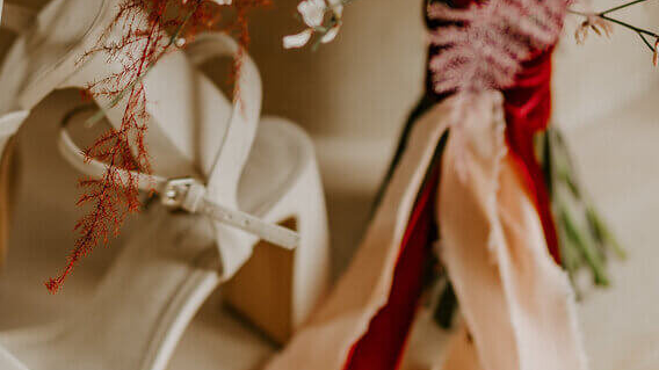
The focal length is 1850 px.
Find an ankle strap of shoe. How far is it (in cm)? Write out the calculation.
Location: (168, 189)
Opposite edges: (59, 139), (296, 245)
Span in the image = sqrt((296 - 59)^2 + (245 - 139)^2) = 260 px
True span: about 12.2 cm
Distance = focal length * true span / span in the image = 1850 * 12.2 / 260 = 86.8 cm
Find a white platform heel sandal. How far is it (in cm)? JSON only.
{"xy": [108, 341], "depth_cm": 90.3}
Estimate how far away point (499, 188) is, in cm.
86.8
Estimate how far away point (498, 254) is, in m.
0.85
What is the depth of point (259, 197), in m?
0.91
